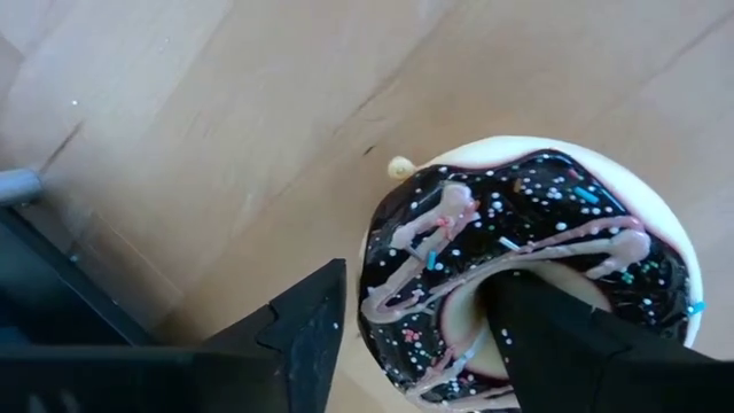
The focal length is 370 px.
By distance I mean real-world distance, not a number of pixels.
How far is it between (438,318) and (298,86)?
0.077 m

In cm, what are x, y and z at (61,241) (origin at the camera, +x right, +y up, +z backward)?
(-12.6, -1.3, -15.0)

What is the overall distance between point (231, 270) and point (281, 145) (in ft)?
0.173

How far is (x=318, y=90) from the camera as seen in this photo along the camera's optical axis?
110 mm

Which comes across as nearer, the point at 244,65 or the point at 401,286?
the point at 401,286

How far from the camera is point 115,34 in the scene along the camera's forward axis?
0.117 metres

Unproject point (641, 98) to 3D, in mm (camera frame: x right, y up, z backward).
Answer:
(69, 29, -94)

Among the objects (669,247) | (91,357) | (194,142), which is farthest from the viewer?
(194,142)

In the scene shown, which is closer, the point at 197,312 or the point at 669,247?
the point at 669,247

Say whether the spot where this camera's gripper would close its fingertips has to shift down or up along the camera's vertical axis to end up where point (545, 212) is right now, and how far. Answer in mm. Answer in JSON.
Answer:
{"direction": "up", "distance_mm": 19}

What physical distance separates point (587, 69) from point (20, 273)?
196mm

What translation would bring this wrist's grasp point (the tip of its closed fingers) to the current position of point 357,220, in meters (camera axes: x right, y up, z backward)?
(-0.014, 0.016, -0.012)

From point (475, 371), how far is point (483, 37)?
86 millimetres

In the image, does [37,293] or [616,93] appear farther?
[37,293]

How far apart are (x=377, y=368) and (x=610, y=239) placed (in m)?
0.096

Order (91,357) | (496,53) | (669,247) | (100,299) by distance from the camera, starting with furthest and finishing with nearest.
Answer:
(100,299) → (496,53) → (669,247) → (91,357)

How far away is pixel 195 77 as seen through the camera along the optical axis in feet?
0.382

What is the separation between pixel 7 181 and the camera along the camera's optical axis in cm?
13.6

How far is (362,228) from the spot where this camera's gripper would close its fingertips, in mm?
22

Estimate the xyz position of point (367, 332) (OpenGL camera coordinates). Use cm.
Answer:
(-0.1, -3.1, -9.4)

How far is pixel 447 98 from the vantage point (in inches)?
4.09

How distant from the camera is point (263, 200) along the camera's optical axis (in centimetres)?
12.6

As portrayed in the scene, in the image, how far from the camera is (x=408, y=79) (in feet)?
0.342

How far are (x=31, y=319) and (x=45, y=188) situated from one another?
0.050 meters

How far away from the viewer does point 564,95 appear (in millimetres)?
98

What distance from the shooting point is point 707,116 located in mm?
92

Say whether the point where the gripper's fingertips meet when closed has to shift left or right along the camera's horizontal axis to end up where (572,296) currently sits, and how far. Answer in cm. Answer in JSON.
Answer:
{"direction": "right", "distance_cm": 3.6}
